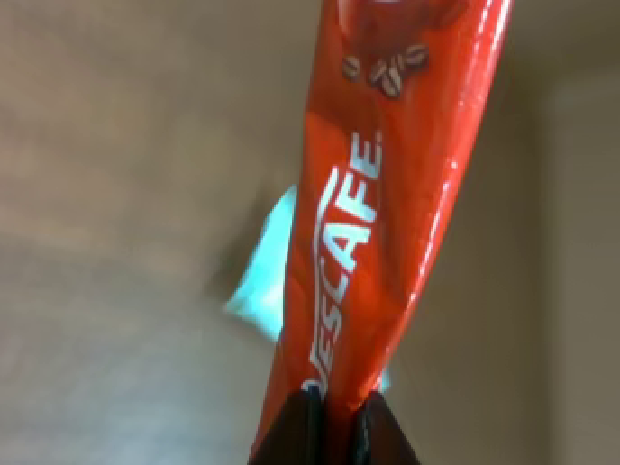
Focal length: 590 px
Prompt: Measure how far the spot at (325,271) and the spot at (186,137) are from each other.
A) 269mm
B) 130mm
Response: A

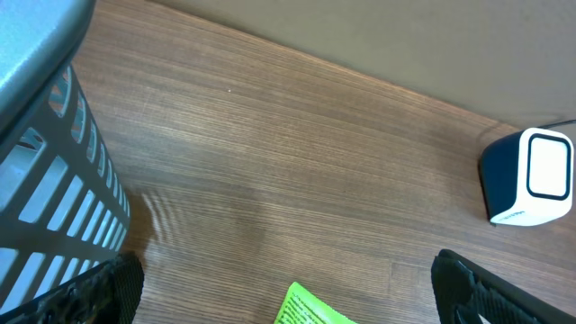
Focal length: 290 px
Prompt: Measure how far the spot at (197,103) and the spot at (168,84) are from each other.
A) 148mm
B) 83mm
C) 46mm
D) 266mm
Response: C

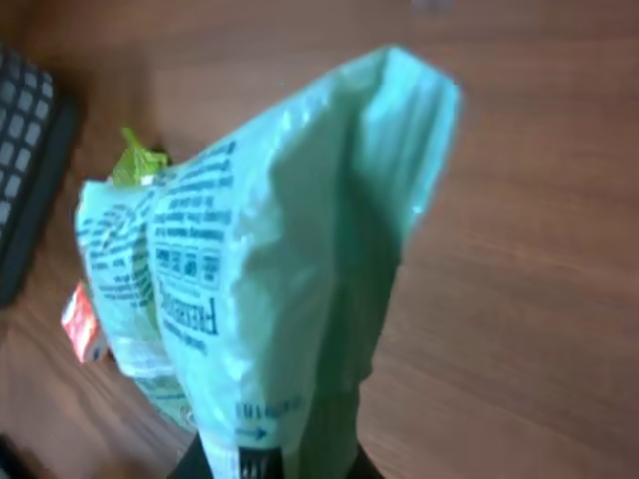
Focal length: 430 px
Prompt: Measure how far the spot at (493,232) and the spot at (519,306) are from each other.
A) 27mm
B) 49mm
Response: B

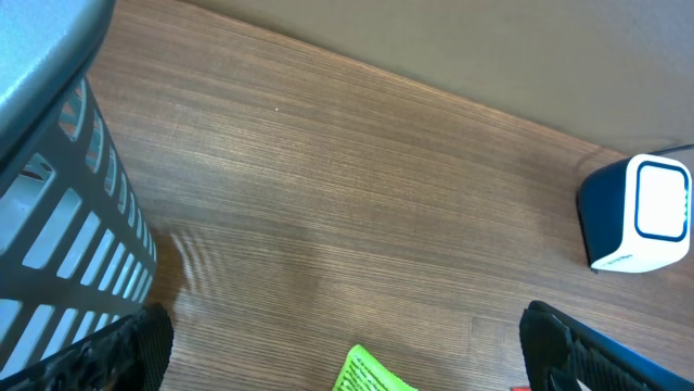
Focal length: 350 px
Prompt: Measure how far the spot at (602,142) and the spot at (403,45) are from each other.
A) 326mm
B) 105mm
C) 574mm
D) 186mm
Response: A

